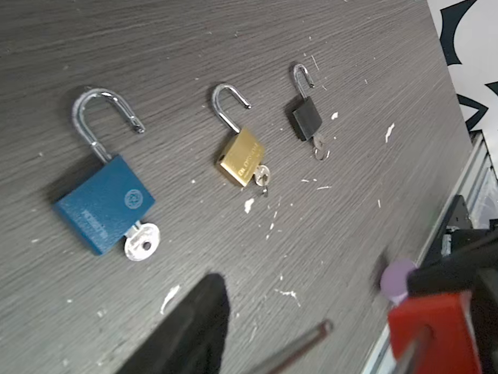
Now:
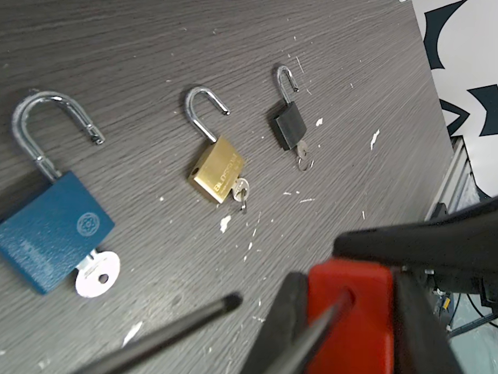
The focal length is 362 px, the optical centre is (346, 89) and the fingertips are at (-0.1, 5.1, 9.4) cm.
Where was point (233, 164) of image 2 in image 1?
[254, 152]
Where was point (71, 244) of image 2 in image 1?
[121, 214]
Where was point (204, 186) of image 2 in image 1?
[230, 171]
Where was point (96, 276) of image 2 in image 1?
[140, 243]
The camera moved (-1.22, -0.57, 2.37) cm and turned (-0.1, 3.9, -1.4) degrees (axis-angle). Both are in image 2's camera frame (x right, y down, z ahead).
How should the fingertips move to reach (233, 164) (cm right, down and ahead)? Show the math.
In image 1: (254, 152)
Lens distortion: small
Corrected for the turn = (254, 152) rotated by (0.1, -3.9, 1.4) degrees = (226, 150)
Parallax in y = 150 - 164 = -14 px
Pixels from centre = 150 - 89 = 61 px
Depth = (focal length · move down - pixels from centre · move ahead) / parallax = (362 · (-0.57) - 61 · 2.37) / (-14) = (-206.34 - 144.57) / (-14) = -350.91 / (-14) = 25.1 cm
Right of the camera ≈ -7.9 cm
Down from the camera ≈ 4.9 cm
From the fingertips = (right, down, depth) - fingertips = (-7.9, 4.9, 25.1) - (-0.1, 5.1, 9.4) = (-7.8, -0.2, 15.7) cm
Is that point where the fingertips would close? no
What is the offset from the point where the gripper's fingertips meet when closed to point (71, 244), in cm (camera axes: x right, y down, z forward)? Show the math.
In image 1: (121, 214)
Lens distortion: small
Corrected for the turn = (121, 214) rotated by (0.1, -3.9, 1.4) degrees = (82, 213)
Parallax in y = 213 - 244 = -31 px
Pixels from centre = 213 - 89 = 124 px
Depth = (focal length · move down - pixels from centre · move ahead) / parallax = (362 · (-0.57) - 124 · 2.37) / (-31) = (-206.34 - 293.88) / (-31) = -500.22 / (-31) = 16.1 cm
Right of the camera ≈ -12.3 cm
Down from the camera ≈ 6.5 cm
From the fingertips = (right, down, depth) - fingertips = (-12.3, 6.5, 16.1) - (-0.1, 5.1, 9.4) = (-12.2, 1.4, 6.7) cm
Is that point where the fingertips would close? no
